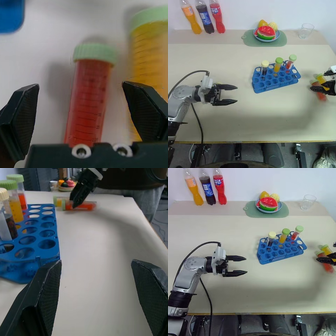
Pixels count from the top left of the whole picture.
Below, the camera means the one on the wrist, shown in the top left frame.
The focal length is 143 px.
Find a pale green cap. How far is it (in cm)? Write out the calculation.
Pixel: (95, 53)
Edge pixels: (74, 51), (116, 55)
Apparent size = sqrt((116 - 74)^2 + (55 - 51)^2) = 42 px
Physical size ≈ 3.3 cm
Depth = focal length * physical size / apparent size = 143 * 3.3 / 42 = 11.2 cm
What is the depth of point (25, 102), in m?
0.076
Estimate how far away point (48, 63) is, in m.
0.130
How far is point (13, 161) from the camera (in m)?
0.067
